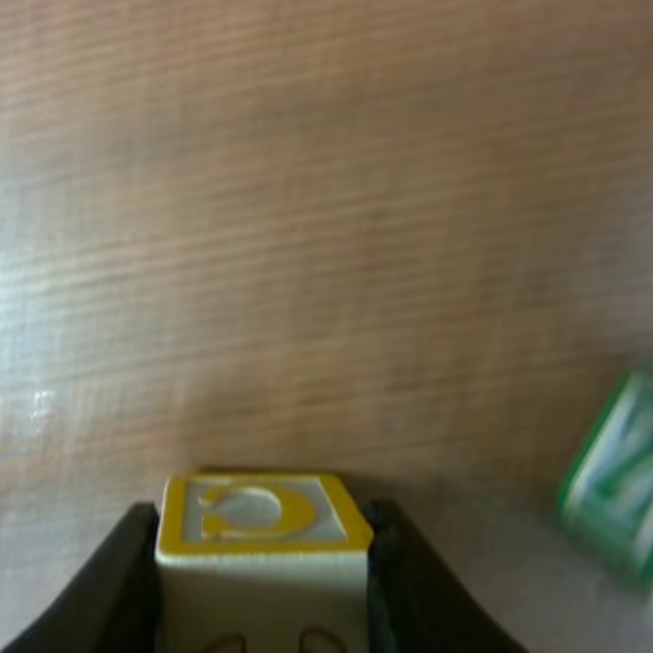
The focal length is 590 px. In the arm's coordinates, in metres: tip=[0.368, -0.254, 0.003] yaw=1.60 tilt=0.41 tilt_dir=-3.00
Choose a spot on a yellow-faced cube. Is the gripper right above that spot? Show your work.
Yellow-faced cube: pixel (262, 550)
Going straight down, the gripper lands at: (265, 536)
Gap right in the picture ≈ 0.001 m
Gap up in the picture ≈ 0.005 m (as if seen from straight overhead; perspective puts the point's pixel below the landing spot)
Picture right, in the arm's axes = (cos(yaw), sin(yaw)) = (cos(1.60), sin(1.60)) = (-0.029, 1.000)
Picture up, in the arm's axes = (-sin(yaw), cos(yaw)) = (-1.000, -0.029)
Move = gap right × picture right + gap up × picture up = 0.001 × (-0.029, 1.000) + 0.005 × (-1.000, -0.029) = (-0.005, 0.001) m
Goal = tip + move = (0.368, -0.254) + (-0.005, 0.001) = (0.363, -0.253) m
Length of the move = √((-0.005)² + 0.001²) = 0.005 m
Lined up (within 0.02 m)? 0.005 < 0.02, so yes
